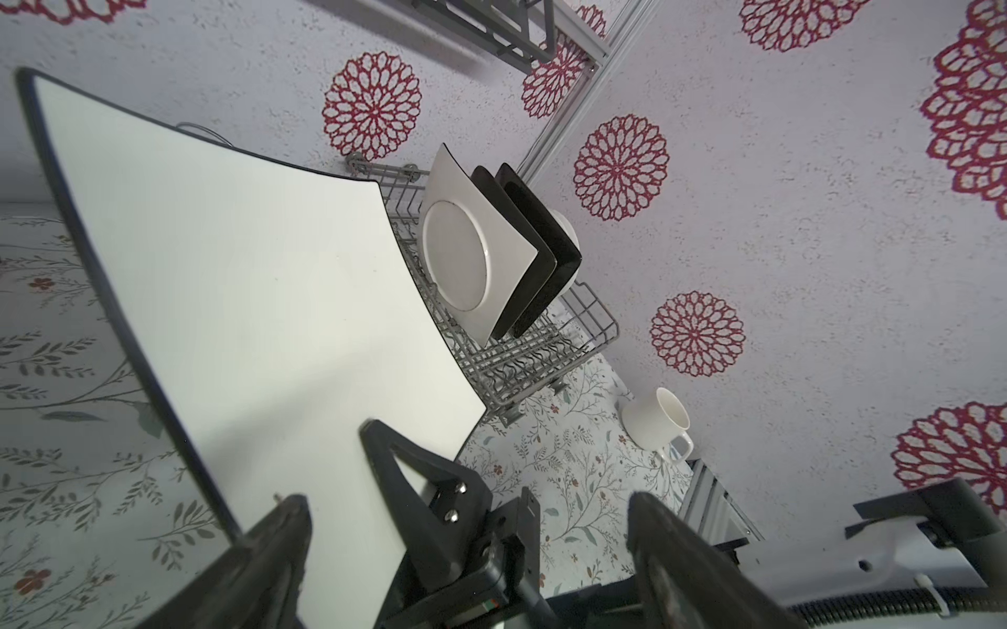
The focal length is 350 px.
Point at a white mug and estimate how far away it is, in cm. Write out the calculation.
Location: (655, 418)
Edges: (634, 441), (687, 415)
Apparent size = √((687 − 634)² + (441 − 415)²) = 59 px
Actual size ≈ 11.3 cm
Depth = focal length × actual size / apparent size = 350 × 11.3 / 59 = 67.0 cm
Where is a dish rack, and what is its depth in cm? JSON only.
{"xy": [509, 368], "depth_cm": 61.4}
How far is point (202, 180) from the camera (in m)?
0.16
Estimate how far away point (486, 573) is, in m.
0.07
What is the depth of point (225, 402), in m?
0.13
